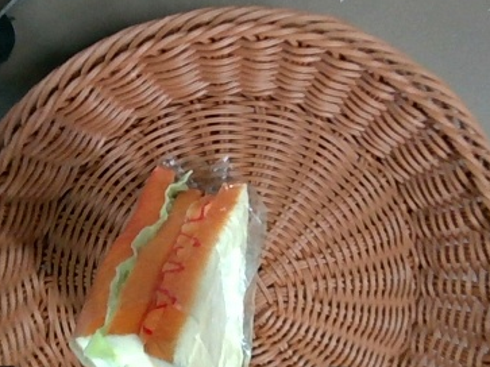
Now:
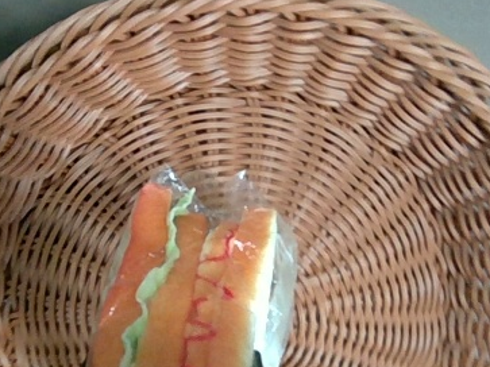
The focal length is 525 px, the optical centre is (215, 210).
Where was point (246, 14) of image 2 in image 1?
[257, 39]
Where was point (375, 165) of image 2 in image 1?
[361, 169]
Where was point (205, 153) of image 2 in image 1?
[217, 151]
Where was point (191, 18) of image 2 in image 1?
[212, 40]
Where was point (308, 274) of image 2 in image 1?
[298, 258]
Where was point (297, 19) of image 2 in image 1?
[299, 45]
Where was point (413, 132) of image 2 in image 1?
[394, 143]
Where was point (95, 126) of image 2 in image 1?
[126, 123]
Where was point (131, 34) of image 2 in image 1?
[163, 51]
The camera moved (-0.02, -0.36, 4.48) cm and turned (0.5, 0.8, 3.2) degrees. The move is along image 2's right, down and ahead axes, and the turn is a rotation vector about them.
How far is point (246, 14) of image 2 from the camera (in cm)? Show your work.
Match in image 1: (257, 39)
Lens distortion: small
With the camera's turn undone = (257, 39) rotated by (-0.5, -0.8, -3.2) degrees = (240, 42)
Shift in y = 42 - 14 = 28 px
Pixels from centre = 42 - 210 = -168 px
Depth = (focal length * move down - pixels from centre * move ahead) / shift = (525 * (-0.36) - (-168) * 4.48) / 28 = (-189 - (-752.64)) / 28 = 563.64 / 28 = 20.1 cm
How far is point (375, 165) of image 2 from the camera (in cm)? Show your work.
Match in image 1: (361, 169)
Lens distortion: small
With the camera's turn undone = (361, 169) rotated by (-0.5, -0.8, -3.2) degrees = (351, 166)
Shift in x = 351 - 375 = -24 px
Pixels from centre = 351 - 215 = 136 px
Depth = (focal length * move right - pixels from centre * move ahead) / shift = (525 * (-0.02) - 136 * 4.48) / (-24) = (-10.5 - 609.28) / (-24) = -619.78 / (-24) = 25.8 cm
